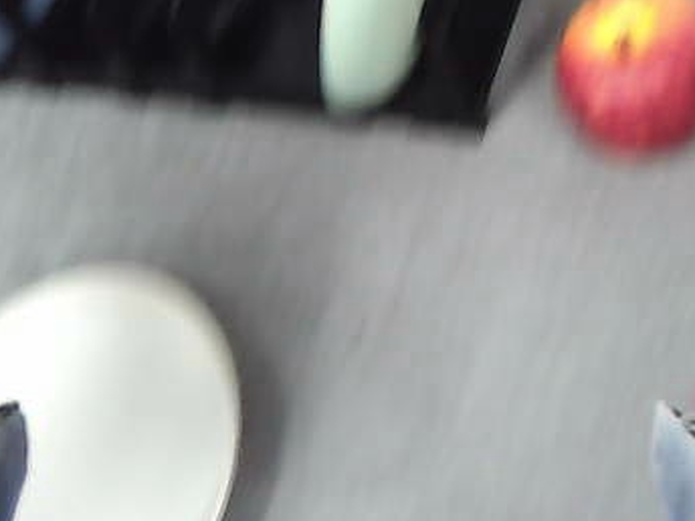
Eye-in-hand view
[INFO] depth reading for the apple: 39.2 centimeters.
[INFO] side shift to align with the apple: Right by 12.0 centimeters.
